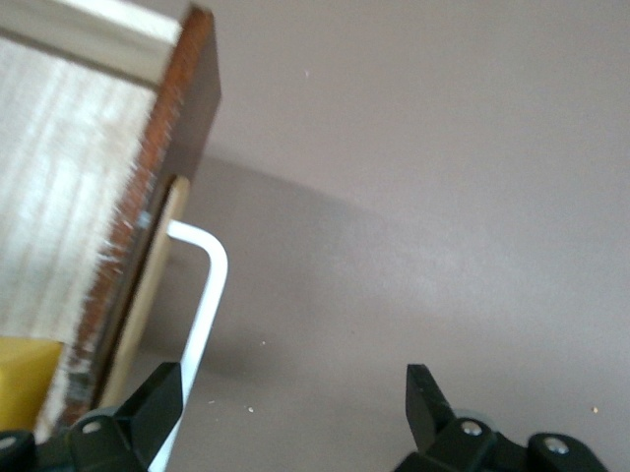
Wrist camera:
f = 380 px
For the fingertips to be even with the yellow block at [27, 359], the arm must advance 0.9 cm.
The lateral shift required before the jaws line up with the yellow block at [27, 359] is 12.3 cm left.
